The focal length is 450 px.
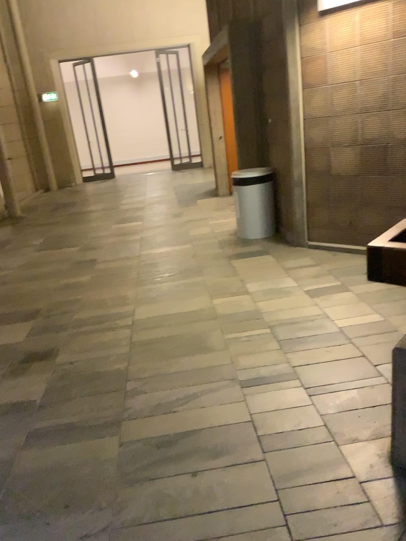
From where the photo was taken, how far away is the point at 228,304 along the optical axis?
10.8 ft

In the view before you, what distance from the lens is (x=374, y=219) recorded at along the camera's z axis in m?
3.87

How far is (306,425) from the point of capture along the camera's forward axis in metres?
1.96

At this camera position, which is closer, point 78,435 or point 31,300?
point 78,435

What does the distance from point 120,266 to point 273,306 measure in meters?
1.84

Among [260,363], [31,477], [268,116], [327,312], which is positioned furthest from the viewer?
[268,116]

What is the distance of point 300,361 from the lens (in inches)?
96.8

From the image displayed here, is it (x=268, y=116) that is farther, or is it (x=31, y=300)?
(x=268, y=116)

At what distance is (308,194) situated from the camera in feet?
13.8

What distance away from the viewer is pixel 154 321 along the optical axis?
10.4 ft

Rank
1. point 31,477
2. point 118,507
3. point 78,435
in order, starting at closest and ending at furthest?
point 118,507 < point 31,477 < point 78,435

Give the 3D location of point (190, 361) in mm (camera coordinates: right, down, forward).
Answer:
(-68, 563, 2609)

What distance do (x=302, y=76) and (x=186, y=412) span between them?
120 inches

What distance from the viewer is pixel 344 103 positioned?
12.2 ft

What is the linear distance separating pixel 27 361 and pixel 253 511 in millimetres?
1793

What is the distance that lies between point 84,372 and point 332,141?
280 cm

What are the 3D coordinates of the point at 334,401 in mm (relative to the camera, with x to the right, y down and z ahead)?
(614, 638, 2088)

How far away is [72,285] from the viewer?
4062 millimetres

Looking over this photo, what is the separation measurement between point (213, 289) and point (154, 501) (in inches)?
81.6

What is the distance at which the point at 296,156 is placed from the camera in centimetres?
416

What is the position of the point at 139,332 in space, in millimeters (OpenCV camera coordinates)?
(-423, 455, 3039)

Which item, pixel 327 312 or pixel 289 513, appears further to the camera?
pixel 327 312

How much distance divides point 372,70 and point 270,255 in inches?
69.2
